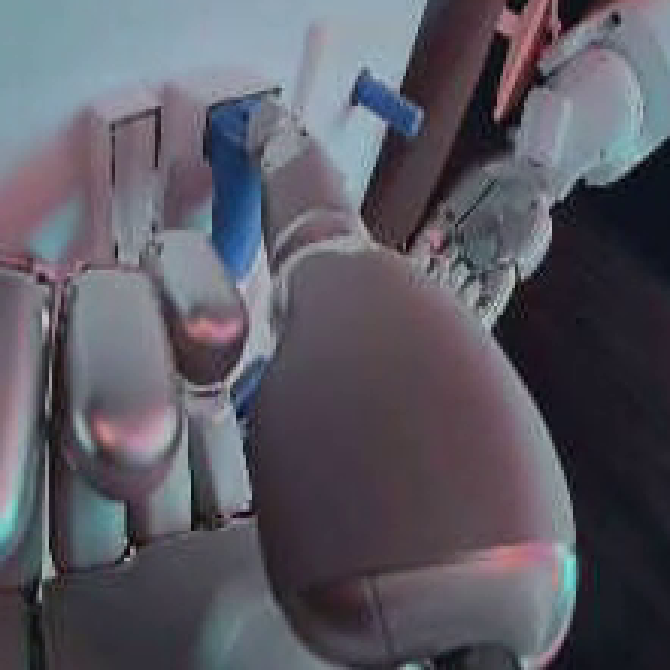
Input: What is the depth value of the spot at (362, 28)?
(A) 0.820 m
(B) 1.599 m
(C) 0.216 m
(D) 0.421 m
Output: C
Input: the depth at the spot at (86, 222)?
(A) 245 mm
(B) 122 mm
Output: B
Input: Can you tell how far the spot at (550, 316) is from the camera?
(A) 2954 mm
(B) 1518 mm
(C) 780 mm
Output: B
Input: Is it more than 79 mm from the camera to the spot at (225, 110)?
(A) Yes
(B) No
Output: A
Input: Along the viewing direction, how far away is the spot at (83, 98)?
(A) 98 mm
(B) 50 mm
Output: A
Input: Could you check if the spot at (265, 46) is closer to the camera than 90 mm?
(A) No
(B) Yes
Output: A
